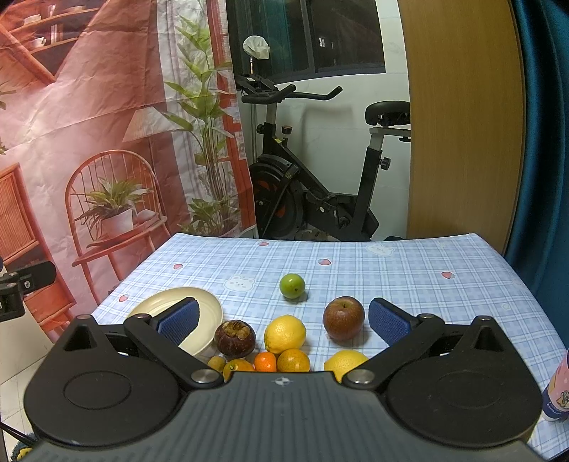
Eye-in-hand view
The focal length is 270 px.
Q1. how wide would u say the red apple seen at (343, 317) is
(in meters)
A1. It's about 0.064 meters across.

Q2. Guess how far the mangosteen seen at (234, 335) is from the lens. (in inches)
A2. I'd say 13.6 inches.

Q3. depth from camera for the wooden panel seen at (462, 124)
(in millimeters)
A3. Maybe 503 millimeters.

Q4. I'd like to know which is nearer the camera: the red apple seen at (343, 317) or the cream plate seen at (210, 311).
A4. It looks like the red apple is nearer.

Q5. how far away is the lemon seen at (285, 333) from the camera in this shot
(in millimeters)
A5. That's 347 millimeters.

